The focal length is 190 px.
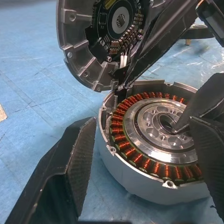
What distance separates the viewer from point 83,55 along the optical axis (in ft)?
0.331

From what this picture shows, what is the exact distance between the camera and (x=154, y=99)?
140 millimetres

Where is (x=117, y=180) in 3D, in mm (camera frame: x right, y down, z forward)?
(3, 41, 110)

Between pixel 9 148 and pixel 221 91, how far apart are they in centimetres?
14.7

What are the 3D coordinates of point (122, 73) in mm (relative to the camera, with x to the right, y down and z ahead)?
(7, -27, 127)

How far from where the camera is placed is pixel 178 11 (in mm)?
97

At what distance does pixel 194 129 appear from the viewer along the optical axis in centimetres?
9.7

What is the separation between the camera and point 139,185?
100 mm

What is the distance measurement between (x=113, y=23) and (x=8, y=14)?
0.337m

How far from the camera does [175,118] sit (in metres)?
0.134

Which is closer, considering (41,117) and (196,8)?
(196,8)

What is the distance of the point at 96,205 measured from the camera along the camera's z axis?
110 mm

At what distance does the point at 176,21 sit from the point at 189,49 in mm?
214

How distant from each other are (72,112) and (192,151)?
0.106 m

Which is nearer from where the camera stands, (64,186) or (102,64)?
(64,186)

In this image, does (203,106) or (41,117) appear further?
(41,117)

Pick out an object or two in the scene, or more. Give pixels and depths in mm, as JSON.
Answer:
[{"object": "motor housing", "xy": [160, 161], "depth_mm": 105}, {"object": "lid", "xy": [96, 39], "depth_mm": 105}]

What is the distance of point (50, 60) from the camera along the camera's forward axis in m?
0.235
